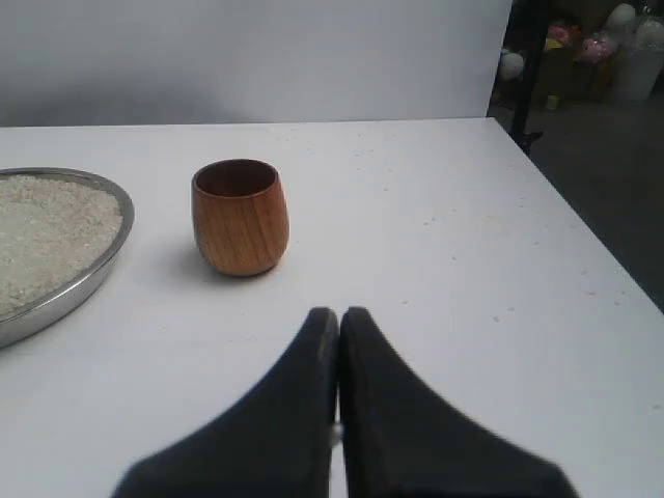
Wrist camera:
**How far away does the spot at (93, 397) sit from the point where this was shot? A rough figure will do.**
Somewhere near 13in.

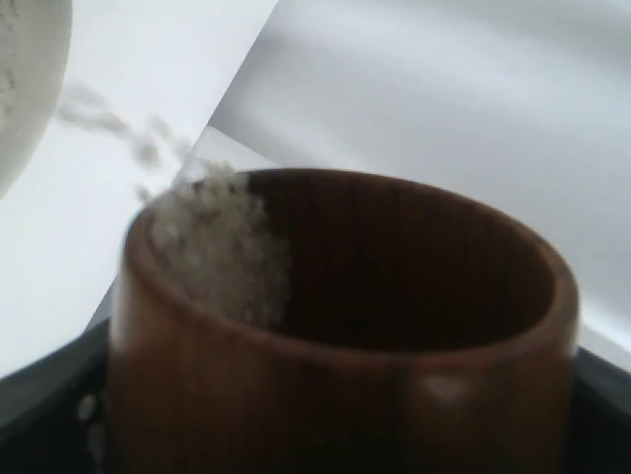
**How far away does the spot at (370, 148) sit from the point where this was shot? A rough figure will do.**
Somewhere near 18in.

